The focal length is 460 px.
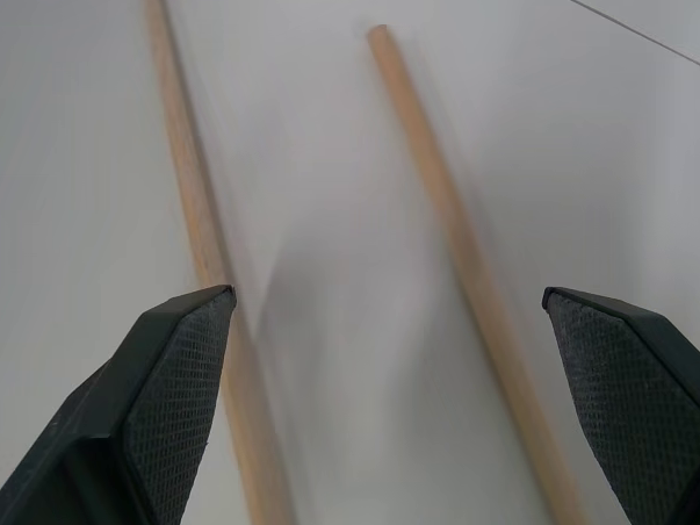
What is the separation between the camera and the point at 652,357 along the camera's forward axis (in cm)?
6.6

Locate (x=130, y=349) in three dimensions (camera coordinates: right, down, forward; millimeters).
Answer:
(-32, 13, 67)

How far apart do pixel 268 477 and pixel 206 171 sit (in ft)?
0.281

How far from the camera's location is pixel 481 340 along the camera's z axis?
12.5 cm

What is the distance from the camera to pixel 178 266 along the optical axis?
12.5 cm

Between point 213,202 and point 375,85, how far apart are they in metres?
0.064

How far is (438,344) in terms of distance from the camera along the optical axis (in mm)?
125

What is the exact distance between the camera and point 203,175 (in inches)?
5.26

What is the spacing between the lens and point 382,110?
0.144 meters

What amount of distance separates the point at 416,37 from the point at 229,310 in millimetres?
112

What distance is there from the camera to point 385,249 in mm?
131

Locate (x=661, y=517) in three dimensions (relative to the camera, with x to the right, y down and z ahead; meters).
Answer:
(0.044, 0.036, 0.063)

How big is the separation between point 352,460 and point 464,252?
0.211 feet

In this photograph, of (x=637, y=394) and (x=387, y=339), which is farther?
(x=387, y=339)

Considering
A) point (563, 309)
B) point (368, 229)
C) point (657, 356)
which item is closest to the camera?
point (657, 356)

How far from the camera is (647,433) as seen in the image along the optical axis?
0.067m

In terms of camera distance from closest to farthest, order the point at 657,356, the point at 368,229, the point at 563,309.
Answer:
the point at 657,356 < the point at 563,309 < the point at 368,229

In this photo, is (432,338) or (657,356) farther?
(432,338)

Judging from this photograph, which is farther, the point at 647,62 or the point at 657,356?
the point at 647,62

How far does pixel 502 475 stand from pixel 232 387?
0.072 m

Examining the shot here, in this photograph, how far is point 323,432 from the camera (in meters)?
0.116

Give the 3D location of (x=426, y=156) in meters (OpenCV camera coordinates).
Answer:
(0.023, -0.032, 0.141)

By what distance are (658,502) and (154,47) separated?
0.556 feet
